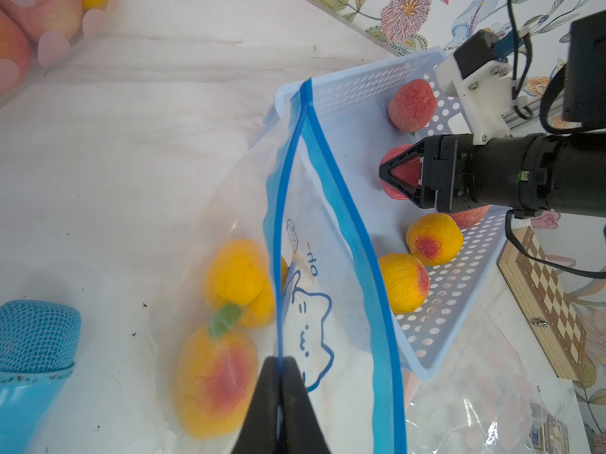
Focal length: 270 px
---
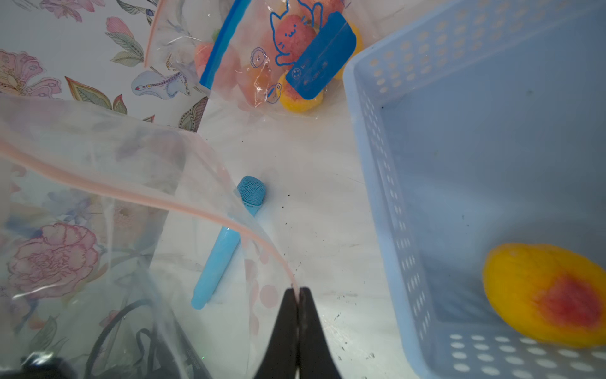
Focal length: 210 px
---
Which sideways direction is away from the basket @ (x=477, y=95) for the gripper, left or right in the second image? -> left
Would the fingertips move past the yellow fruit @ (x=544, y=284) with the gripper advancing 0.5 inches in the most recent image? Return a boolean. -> false
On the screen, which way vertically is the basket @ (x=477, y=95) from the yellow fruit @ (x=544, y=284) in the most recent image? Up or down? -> up
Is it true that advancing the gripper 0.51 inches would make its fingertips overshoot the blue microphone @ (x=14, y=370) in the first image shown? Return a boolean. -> false
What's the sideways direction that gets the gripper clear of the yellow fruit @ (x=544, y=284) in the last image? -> left
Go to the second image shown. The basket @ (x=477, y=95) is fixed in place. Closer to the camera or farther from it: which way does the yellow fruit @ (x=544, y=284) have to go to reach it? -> farther
